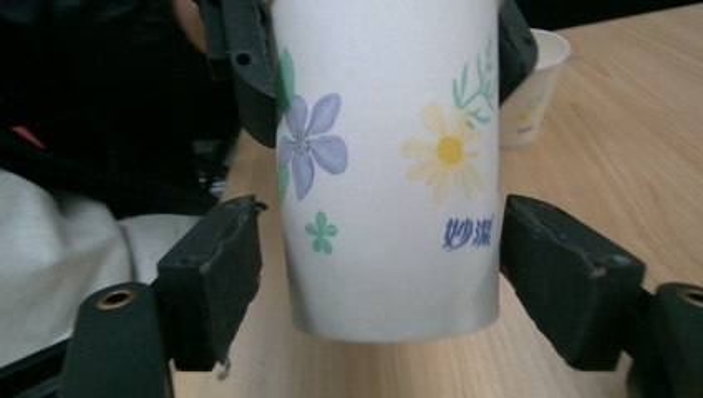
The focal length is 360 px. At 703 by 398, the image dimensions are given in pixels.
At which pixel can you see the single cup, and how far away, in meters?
(531,92), 0.276 meters

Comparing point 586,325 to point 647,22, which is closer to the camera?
point 586,325

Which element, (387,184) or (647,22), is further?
(647,22)

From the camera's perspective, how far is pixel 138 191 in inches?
12.75

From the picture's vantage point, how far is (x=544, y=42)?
0.959 ft

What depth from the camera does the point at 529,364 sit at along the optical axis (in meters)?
0.20

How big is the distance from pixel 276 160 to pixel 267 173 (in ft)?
0.07

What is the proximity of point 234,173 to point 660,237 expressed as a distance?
34.7 centimetres

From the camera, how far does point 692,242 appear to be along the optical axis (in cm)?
22.8

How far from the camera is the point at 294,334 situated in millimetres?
232

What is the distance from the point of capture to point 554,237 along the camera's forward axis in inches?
2.96

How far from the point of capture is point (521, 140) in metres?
0.31

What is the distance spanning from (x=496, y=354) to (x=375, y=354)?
2.71 inches

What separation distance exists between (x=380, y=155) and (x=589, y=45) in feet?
1.50

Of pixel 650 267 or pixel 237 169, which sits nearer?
pixel 650 267

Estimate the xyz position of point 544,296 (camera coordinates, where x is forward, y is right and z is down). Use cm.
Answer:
(7.9, 4.3, 2.1)

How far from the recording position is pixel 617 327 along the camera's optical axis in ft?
0.22

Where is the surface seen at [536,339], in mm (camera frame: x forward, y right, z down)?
(204, 107, 80)
